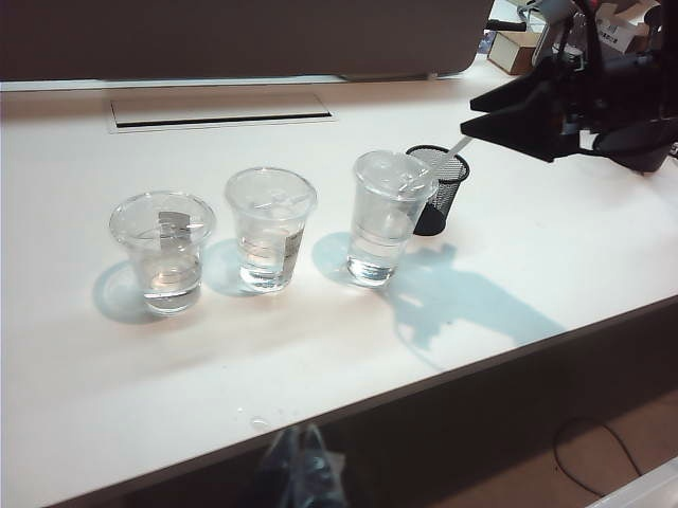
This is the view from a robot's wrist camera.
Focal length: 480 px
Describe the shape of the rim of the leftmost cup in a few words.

round, like a circle

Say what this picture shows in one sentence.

Three clear plastic cups of clear liquid stand in a row on a white table, with a black robot gripper holding a thin stick or straw in the rightmost one.

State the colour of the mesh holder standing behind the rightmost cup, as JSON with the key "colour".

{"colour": "black"}

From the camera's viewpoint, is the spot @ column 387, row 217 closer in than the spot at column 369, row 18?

yes

